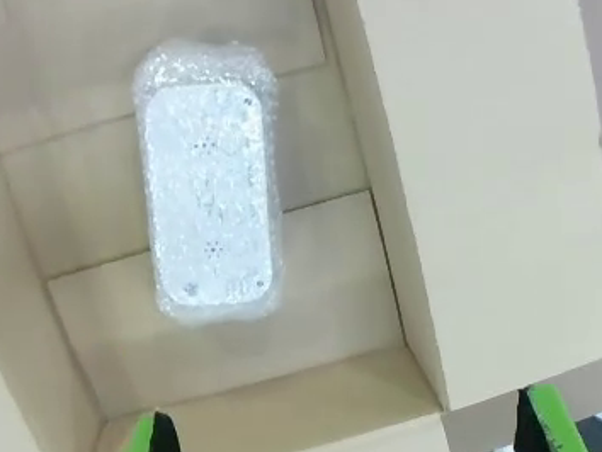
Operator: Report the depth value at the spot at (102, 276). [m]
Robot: Measured from the camera, the spot at (102, 276) is 0.425 meters away.
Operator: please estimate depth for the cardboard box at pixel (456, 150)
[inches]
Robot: Along the camera's viewing axis, the cardboard box at pixel (456, 150) is 12.4 inches out.
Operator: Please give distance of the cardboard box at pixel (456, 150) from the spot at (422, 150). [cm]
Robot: The distance of the cardboard box at pixel (456, 150) from the spot at (422, 150) is about 1.9 centimeters.
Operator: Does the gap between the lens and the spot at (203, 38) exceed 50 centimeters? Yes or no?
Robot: no
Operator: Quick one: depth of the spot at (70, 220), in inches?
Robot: The camera sees the spot at (70, 220) at a depth of 16.3 inches.
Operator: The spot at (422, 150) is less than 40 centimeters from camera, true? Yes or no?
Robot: yes
